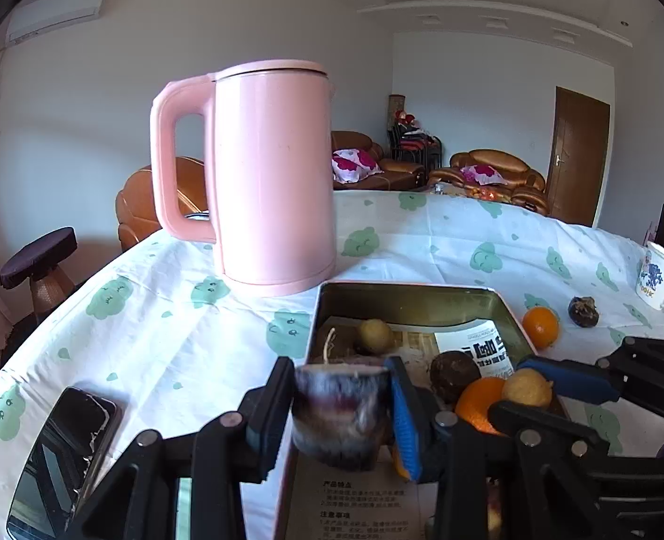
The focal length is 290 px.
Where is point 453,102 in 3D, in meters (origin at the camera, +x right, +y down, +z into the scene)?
(1.804, -2.564, 3.539)

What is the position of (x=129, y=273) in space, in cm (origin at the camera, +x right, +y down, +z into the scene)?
(-23.7, -0.1, 27.6)

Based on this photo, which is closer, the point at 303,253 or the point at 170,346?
the point at 170,346

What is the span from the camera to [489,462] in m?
0.057

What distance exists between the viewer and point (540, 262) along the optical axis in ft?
1.175

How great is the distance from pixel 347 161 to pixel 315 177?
264.8 centimetres

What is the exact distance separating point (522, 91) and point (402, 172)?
2.372 m

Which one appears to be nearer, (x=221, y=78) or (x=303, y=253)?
(x=221, y=78)

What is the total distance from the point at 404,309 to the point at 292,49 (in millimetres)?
3318

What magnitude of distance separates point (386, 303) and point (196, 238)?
19.6 centimetres

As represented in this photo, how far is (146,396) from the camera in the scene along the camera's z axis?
0.165 m

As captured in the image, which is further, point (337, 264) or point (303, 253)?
point (337, 264)

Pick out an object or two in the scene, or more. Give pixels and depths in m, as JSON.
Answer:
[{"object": "smooth pink kettle", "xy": [271, 173], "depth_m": 0.241}]

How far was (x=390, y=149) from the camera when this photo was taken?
13.359 ft

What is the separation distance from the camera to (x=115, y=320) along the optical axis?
0.737 ft

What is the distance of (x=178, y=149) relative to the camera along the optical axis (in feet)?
6.509

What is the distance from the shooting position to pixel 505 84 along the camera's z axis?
2939mm

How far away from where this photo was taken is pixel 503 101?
308.0 cm
